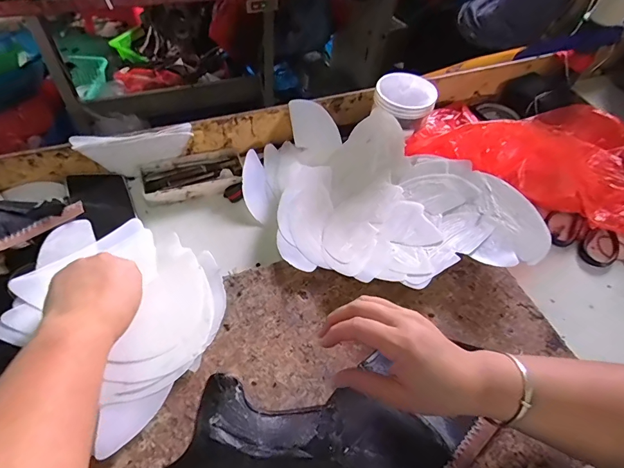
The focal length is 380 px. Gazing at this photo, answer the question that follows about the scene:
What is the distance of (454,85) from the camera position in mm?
733

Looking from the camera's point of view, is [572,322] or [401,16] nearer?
[572,322]

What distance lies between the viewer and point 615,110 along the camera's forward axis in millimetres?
851

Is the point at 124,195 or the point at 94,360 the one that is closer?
the point at 94,360

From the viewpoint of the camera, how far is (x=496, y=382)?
0.982ft

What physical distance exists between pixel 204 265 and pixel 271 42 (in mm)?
1460

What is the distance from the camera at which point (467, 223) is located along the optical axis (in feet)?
1.582

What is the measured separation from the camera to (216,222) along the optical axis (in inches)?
21.06

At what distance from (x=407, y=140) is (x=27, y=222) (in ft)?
1.645

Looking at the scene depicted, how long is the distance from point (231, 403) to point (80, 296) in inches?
5.89

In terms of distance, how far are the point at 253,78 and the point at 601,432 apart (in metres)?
1.790

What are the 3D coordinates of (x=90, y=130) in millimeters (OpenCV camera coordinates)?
(-913, -425, 1545)

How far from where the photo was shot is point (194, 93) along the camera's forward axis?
5.876 feet

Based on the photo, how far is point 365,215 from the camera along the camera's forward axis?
1.671ft

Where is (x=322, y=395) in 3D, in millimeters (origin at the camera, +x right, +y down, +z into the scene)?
(10, 158, 375)

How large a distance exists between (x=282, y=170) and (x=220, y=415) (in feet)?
1.206

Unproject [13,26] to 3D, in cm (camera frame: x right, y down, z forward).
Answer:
(-107.4, -74.3, 133.3)

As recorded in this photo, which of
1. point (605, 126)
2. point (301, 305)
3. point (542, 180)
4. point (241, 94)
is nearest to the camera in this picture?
point (301, 305)

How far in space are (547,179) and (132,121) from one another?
153.5cm

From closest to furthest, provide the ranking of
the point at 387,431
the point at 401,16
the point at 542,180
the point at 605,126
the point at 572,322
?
the point at 387,431
the point at 572,322
the point at 542,180
the point at 605,126
the point at 401,16

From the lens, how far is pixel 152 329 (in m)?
0.396

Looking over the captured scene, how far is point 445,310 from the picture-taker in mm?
446

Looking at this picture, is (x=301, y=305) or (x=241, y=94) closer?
(x=301, y=305)
